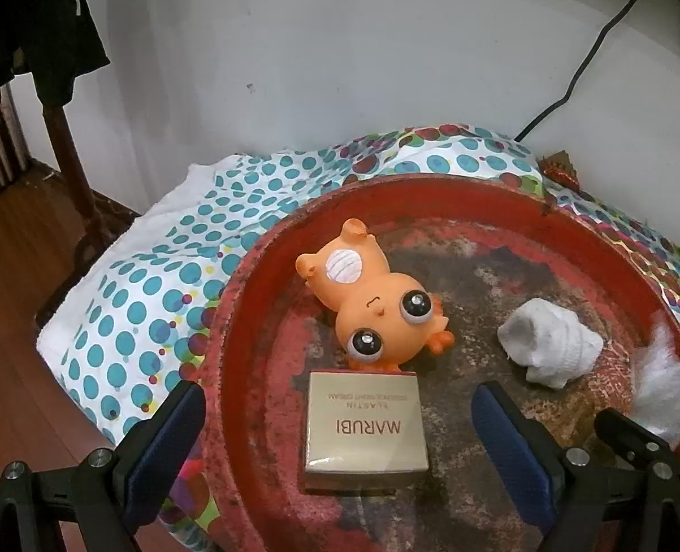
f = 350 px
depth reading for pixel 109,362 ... 28.9 centimetres
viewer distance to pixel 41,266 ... 100.1 centimetres
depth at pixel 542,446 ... 6.9 centimetres
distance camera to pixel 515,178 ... 31.5 centimetres
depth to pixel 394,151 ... 36.0 centimetres
